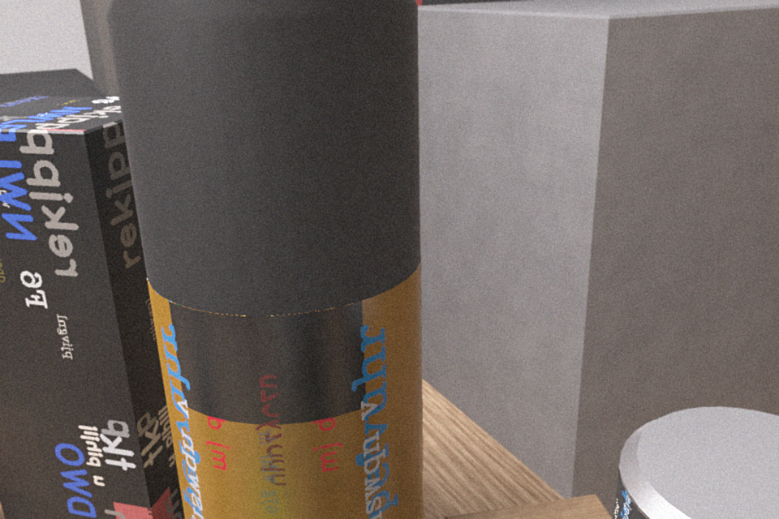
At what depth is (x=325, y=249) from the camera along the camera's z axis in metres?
0.196

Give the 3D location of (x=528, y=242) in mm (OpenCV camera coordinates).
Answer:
(200, -24, 1053)

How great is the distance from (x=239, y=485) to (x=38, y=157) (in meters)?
0.126

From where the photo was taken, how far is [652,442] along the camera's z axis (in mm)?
196

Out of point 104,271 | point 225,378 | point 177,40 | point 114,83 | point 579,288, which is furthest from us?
point 114,83

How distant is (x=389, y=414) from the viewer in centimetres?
22.8

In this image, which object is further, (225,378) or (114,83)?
(114,83)

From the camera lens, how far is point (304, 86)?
17.9 cm

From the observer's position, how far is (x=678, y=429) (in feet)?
0.660

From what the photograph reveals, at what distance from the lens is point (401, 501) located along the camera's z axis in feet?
0.801

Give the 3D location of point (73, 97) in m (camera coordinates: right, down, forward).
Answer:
(-0.132, -0.068, 0.306)

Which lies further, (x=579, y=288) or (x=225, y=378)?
(x=579, y=288)

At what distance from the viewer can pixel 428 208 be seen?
4.219ft

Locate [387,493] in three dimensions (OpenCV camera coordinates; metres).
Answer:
(-0.001, 0.076, 0.237)

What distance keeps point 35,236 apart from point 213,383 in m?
0.096

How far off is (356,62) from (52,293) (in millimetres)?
151

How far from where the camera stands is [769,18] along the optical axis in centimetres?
97.2

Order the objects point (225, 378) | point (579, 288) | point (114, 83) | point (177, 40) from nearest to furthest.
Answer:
1. point (177, 40)
2. point (225, 378)
3. point (579, 288)
4. point (114, 83)

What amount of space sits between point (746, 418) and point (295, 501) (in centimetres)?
13.3

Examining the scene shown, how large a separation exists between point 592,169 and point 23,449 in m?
0.757

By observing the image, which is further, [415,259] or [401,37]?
[415,259]

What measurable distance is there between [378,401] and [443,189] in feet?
3.357

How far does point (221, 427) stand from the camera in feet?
0.710
